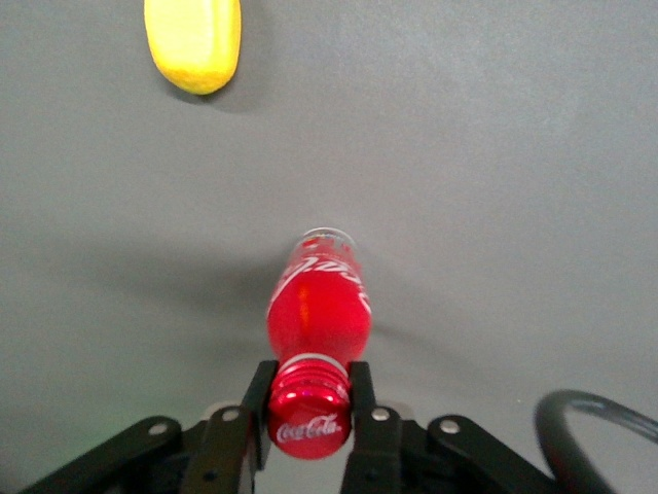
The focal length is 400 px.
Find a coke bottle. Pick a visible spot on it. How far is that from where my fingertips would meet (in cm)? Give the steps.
Where the fingertips would meet: at (308, 383), depth ≈ 15.5 cm
Coke bottle: at (319, 313), depth ≈ 16.2 cm
Ahead = object depth − fingertip depth = 16.2 − 15.5 = 0.7 cm
Right of the fingertips ≈ 0.4 cm
Down from the fingertips ≈ -2.6 cm
Straight-line distance = √(ahead² + right² + down²) = √(0.7² + 0.4² + (-2.6)²) = 2.7 cm
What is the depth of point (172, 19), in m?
0.217
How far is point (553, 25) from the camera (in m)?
0.263
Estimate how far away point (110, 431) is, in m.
0.329
